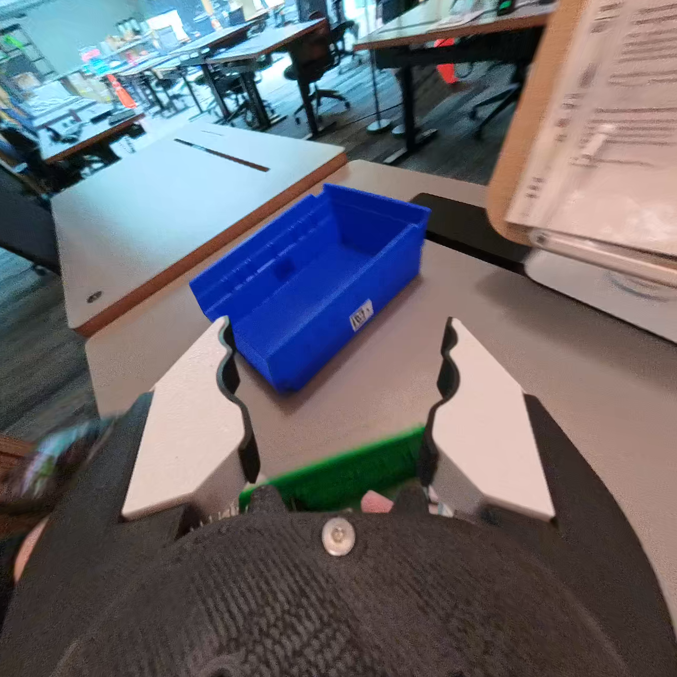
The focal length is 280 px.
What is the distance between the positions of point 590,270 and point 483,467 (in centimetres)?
43.5

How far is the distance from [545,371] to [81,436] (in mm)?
392

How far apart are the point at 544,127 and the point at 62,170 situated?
11.368ft

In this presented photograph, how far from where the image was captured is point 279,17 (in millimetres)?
4246

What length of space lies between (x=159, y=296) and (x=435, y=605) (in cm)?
69.1

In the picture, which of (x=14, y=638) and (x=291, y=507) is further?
(x=291, y=507)

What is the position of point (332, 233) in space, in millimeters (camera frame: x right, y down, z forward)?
(-12, -196, 533)

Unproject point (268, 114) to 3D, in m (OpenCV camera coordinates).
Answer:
(-0.950, -3.057, 3.875)

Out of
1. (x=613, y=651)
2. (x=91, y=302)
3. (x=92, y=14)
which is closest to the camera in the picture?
(x=613, y=651)

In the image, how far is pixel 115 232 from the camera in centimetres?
81.8

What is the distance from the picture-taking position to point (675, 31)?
20.3 centimetres

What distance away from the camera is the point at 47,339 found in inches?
78.97

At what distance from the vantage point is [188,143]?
121.1cm

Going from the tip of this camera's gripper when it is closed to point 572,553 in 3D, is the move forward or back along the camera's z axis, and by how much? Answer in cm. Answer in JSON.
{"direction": "back", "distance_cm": 10.2}

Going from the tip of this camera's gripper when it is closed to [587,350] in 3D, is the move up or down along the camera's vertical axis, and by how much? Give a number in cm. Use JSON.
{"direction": "down", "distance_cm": 2.7}

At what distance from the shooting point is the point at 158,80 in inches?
165.84

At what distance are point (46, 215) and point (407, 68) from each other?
7.256 feet

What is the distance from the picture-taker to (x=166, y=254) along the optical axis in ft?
2.138

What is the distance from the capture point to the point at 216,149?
3.440 ft

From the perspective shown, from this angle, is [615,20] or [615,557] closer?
[615,557]

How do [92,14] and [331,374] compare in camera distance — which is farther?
[92,14]

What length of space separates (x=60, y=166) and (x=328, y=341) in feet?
10.979

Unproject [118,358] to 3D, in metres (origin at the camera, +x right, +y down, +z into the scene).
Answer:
(-0.395, 0.036, 0.510)

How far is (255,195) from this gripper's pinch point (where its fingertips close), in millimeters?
696

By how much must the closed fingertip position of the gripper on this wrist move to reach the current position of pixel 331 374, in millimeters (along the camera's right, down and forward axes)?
(-9, 63, 226)

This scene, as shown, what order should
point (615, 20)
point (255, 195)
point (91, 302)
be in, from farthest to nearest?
point (255, 195) > point (91, 302) > point (615, 20)

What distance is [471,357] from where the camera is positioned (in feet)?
0.327
